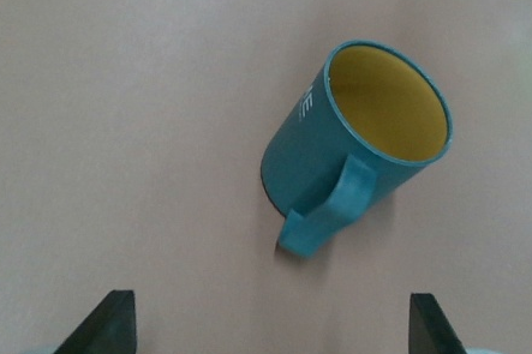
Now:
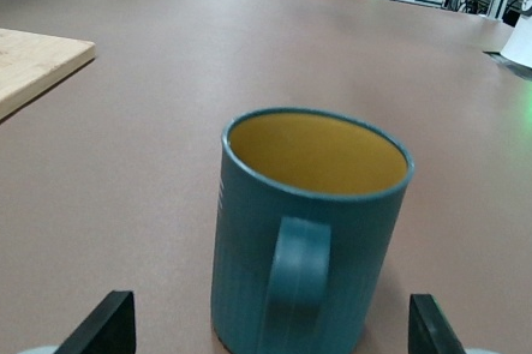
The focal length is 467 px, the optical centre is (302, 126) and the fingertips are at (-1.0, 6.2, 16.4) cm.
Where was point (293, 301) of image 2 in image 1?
[338, 213]
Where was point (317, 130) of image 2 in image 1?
[392, 68]
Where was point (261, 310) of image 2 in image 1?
[305, 190]
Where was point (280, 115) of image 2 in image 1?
[370, 48]
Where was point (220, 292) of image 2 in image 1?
[274, 156]
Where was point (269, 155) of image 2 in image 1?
[350, 80]
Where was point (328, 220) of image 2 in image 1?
[378, 168]
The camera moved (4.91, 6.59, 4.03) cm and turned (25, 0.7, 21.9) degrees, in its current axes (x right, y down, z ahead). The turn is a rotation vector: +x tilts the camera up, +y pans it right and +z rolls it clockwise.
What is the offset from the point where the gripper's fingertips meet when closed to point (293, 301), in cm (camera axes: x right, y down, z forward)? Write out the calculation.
In image 1: (338, 213)
Lens distortion: small
Corrected for the turn = (338, 213) rotated by (-25, -0.7, -21.9) degrees = (418, 428)
Parallax in y = 428 − 301 = 127 px
Pixels from centre = 428 − 126 = 302 px
Depth = (focal length × move down − pixels from centre × move ahead) ÷ parallax = (467 × 6.59 − 302 × 4.03) ÷ 127 = (3077.53 − 1217.06) ÷ 127 = 1860.47 ÷ 127 = 14.6 cm
Right of the camera = (x − centre x) × depth ÷ focal length = (293 − 302) × 14.6 ÷ 467 = -0.3 cm
Down from the camera = (y − centre y) × depth ÷ focal length = (301 − 126) × 14.6 ÷ 467 = 5.5 cm
From the fingertips = (right, down, depth) − fingertips = (-0.3, 5.5, 14.6) − (-1.0, 6.2, 16.4) = (0.7, -0.7, -1.8) cm
Between the fingers? yes
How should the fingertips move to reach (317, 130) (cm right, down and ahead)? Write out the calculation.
In image 1: (392, 68)
Lens distortion: small
Corrected for the turn = (392, 68) rotated by (-25, -0.7, -21.9) degrees = (399, 242)
Parallax in y = 242 − 130 = 112 px
Pixels from centre = 242 − 126 = 116 px
Depth = (focal length × move down − pixels from centre × move ahead) ÷ parallax = (467 × 6.59 − 116 × 4.03) ÷ 112 = (3077.53 − 467.48) ÷ 112 = 2610.05 ÷ 112 = 23.3 cm
Right of the camera = (x − centre x) × depth ÷ focal length = (317 − 302) × 23.3 ÷ 467 = 0.7 cm
Down from the camera = (y − centre y) × depth ÷ focal length = (130 − 126) × 23.3 ÷ 467 = 0.2 cm
From the fingertips = (right, down, depth) − fingertips = (0.7, 0.2, 23.3) − (-1.0, 6.2, 16.4) = (1.7, -6.0, 6.9) cm
Between the fingers? no
